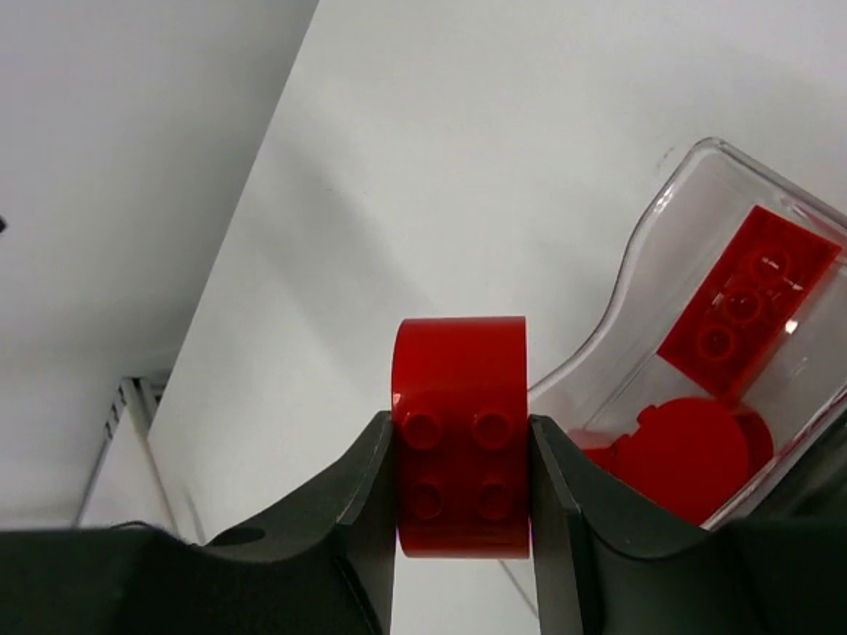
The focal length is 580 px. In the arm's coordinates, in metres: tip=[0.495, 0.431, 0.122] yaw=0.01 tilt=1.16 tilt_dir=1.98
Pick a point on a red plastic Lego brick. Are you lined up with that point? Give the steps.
Red plastic Lego brick: pixel (460, 369)
Going straight down, the gripper lands at: (631, 423)
Gap right in the image ≈ 0.012 m, after correcting for the viewing angle (in raw pixels, the point is left of the landing spot)
Gap up in the image ≈ 0.013 m
Image right, in the arm's axes = (cos(yaw), sin(yaw)) = (cos(0.01), sin(0.01)) = (1.000, 0.010)
Image up, in the arm's axes = (-sin(yaw), cos(yaw)) = (-0.010, 1.000)
Move = gap right * image right + gap up * image up = 0.012 * (1.000, 0.010) + 0.013 * (-0.010, 1.000) = (0.012, 0.013) m
Target = tip + move = (0.495, 0.431) + (0.012, 0.013) = (0.507, 0.444) m
Distance to move = sqrt(0.012^2 + 0.013^2) = 0.018 m
Lined up (within 0.02 m)? 0.018 < 0.02, so yes
